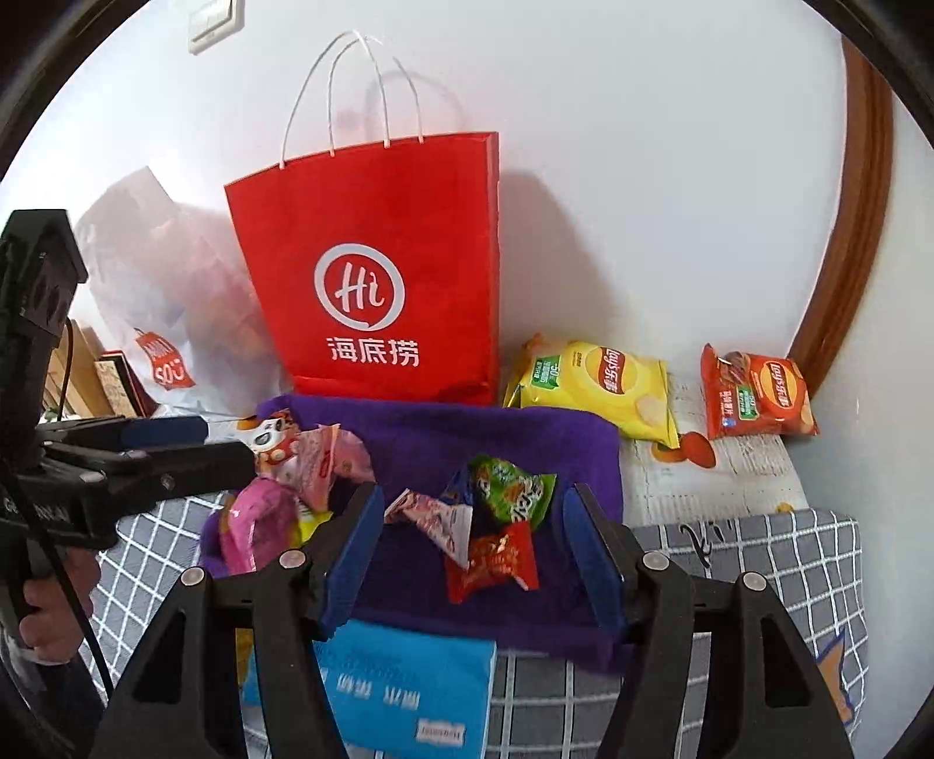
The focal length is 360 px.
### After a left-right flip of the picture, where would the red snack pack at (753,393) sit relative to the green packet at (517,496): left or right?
Left

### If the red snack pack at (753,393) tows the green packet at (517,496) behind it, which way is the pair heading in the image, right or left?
Right

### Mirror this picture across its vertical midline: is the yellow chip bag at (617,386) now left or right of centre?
Left

